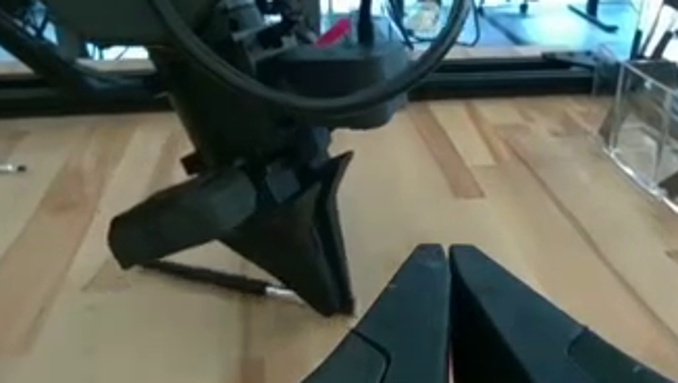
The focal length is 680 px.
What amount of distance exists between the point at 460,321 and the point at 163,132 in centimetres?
52.8

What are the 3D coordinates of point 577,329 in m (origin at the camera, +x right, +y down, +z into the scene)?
(0.026, 0.015, 0.074)

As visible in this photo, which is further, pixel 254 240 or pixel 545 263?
pixel 545 263

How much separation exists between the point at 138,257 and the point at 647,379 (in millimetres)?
238

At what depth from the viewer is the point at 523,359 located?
2.69 inches

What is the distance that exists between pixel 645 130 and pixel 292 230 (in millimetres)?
316

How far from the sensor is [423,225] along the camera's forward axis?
0.437 meters

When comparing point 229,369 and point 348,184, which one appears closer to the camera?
point 229,369

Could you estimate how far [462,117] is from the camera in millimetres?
606

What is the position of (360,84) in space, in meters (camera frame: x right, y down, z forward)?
(0.010, -0.048, 0.299)

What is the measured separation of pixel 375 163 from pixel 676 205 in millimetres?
218

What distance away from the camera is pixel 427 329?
75mm

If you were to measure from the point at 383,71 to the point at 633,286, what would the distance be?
0.633 ft

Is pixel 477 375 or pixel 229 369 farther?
pixel 229 369

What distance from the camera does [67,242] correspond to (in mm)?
430

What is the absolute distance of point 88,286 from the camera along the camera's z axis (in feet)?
1.267

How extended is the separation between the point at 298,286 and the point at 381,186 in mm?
163

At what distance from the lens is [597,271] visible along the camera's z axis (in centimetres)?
38.5

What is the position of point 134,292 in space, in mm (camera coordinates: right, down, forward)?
(-110, 54, 381)

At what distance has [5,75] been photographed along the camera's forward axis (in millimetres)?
666

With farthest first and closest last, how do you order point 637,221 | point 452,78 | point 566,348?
point 452,78
point 637,221
point 566,348

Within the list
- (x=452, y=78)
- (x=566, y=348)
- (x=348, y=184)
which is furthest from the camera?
(x=452, y=78)

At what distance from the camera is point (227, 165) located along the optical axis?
0.311 m
